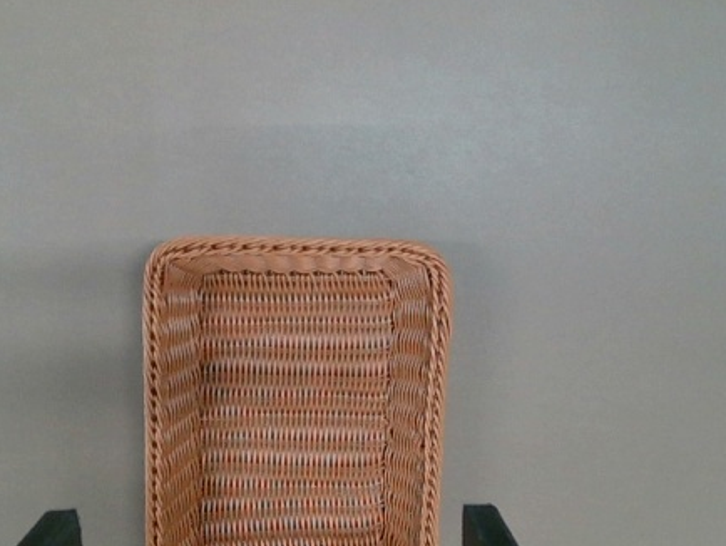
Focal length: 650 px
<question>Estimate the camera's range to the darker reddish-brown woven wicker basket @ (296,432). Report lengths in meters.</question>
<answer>0.580</answer>
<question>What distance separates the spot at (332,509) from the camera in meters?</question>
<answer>0.591</answer>
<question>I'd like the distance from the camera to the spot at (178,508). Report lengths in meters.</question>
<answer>0.548</answer>
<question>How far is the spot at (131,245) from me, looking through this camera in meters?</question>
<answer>0.552</answer>
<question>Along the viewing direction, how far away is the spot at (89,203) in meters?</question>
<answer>0.545</answer>
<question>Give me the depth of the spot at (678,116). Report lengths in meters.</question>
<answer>0.580</answer>
